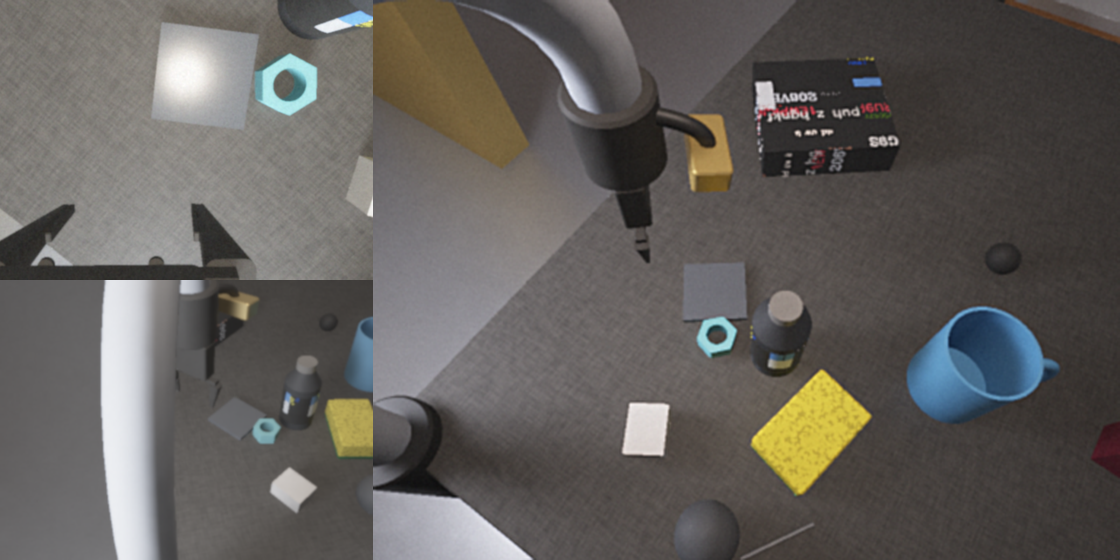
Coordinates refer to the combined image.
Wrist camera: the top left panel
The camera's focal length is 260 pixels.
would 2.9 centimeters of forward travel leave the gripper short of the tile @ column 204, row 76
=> Yes.
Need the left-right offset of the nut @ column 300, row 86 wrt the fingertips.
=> Right: 11.7 centimeters.
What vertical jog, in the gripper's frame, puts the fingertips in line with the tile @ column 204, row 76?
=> Up: 6.9 centimeters.
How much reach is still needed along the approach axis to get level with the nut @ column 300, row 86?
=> 6.7 centimeters.
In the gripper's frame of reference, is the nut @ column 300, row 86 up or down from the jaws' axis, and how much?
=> Up: 6.1 centimeters.
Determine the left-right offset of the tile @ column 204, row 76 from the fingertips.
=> Right: 4.4 centimeters.
